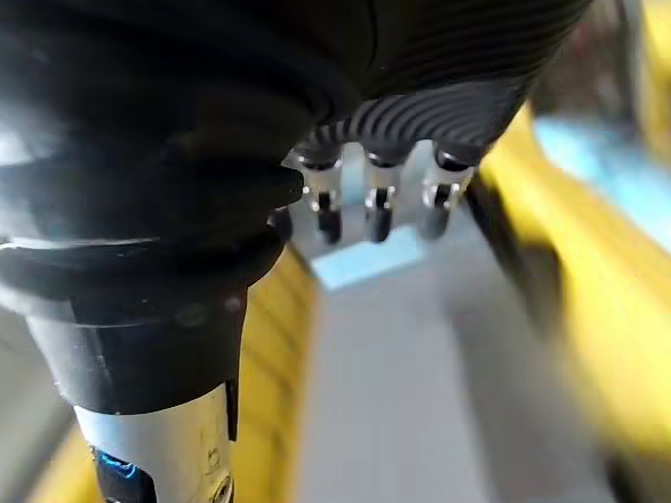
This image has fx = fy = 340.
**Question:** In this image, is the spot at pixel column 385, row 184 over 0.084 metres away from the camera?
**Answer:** Yep

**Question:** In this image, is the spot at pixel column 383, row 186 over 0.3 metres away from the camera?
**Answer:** Nope

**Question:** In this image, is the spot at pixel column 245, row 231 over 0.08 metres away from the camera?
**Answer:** Nope

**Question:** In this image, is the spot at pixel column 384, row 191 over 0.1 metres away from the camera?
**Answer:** Yep

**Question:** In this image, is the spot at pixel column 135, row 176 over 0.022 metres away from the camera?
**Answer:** Yep

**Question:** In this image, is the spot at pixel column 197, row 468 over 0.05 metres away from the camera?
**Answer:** Yep

